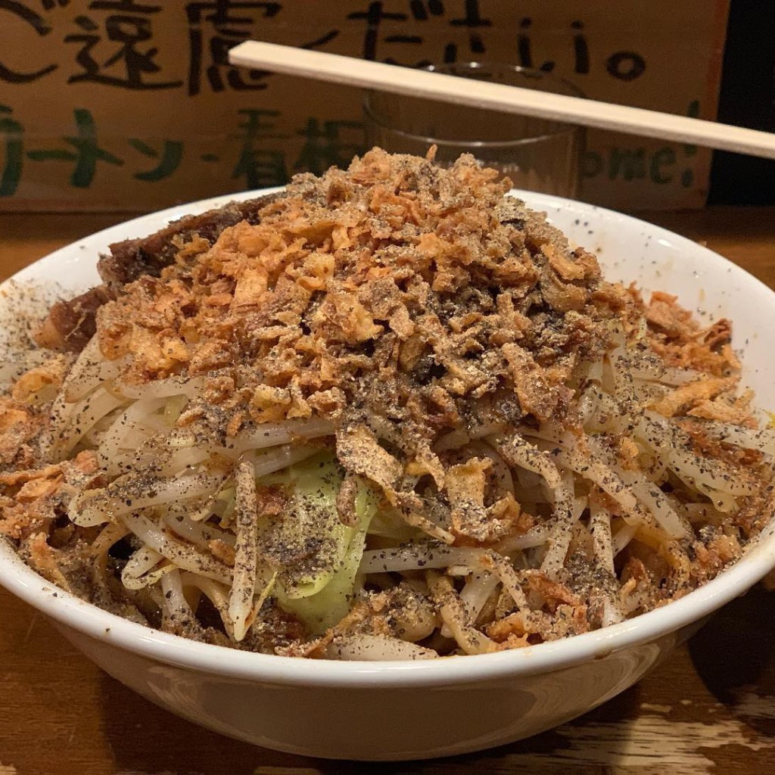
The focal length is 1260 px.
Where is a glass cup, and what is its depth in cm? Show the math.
Position in the image: (484, 129)
Edges: (363, 107), (582, 147)
Apparent size = sqrt((582 - 363)^2 + (147 - 107)^2) = 223 px
Actual size ≈ 7.6 cm
Depth = focal length * actual size / apparent size = 1260 * 7.6 / 223 = 42.9 cm
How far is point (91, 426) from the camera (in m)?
0.293
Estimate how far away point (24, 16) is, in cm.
44.4
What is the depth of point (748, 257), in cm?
43.9
